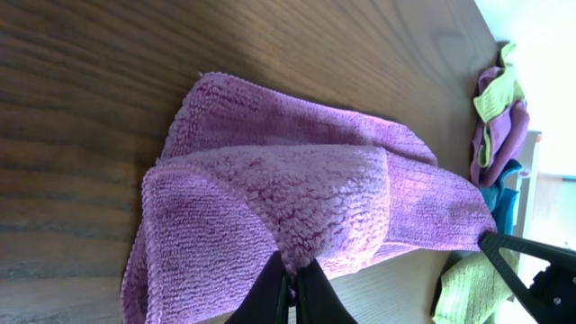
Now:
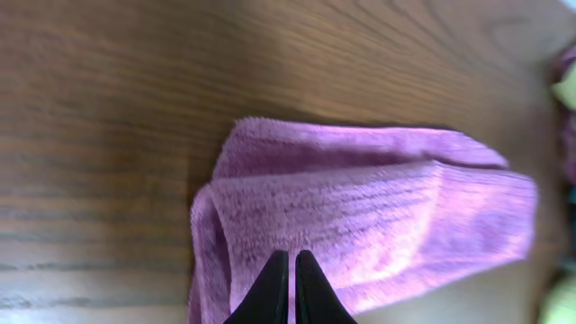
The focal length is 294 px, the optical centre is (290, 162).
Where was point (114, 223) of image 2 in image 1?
[33, 174]
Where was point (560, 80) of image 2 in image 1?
[478, 95]
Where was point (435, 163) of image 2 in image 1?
[382, 150]
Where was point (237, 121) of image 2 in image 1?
[201, 74]
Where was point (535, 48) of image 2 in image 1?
[466, 62]
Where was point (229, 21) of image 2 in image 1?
out of view
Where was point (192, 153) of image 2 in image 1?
[144, 102]
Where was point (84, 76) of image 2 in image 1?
out of view
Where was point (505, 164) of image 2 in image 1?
[436, 160]
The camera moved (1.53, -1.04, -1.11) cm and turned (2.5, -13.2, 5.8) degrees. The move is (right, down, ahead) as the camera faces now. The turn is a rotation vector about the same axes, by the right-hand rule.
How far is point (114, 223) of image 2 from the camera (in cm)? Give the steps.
In image 1: (33, 174)
Lens distortion: small
With the camera's turn undone = (33, 174) rotated by (-2.5, 13.2, -5.8) degrees = (136, 203)
Shift in x = 136 - 114 = 22 px
Pixels from centre = 136 - 290 = -154 px
Depth = (focal length * move right - pixels from centre * move ahead) / shift = (294 * 1.53 - (-154) * (-1.11)) / 22 = (449.82 - 170.94) / 22 = 278.88 / 22 = 12.7 cm
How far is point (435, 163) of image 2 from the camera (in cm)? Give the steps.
In image 1: (382, 150)
Lens distortion: small
With the camera's turn undone = (382, 150) rotated by (-2.5, 13.2, -5.8) degrees = (462, 148)
Shift in x = 462 - 435 = 27 px
Pixels from centre = 462 - 290 = 172 px
Depth = (focal length * move right - pixels from centre * move ahead) / shift = (294 * 1.53 - 172 * (-1.11)) / 27 = (449.82 - (-190.92)) / 27 = 640.74 / 27 = 23.7 cm
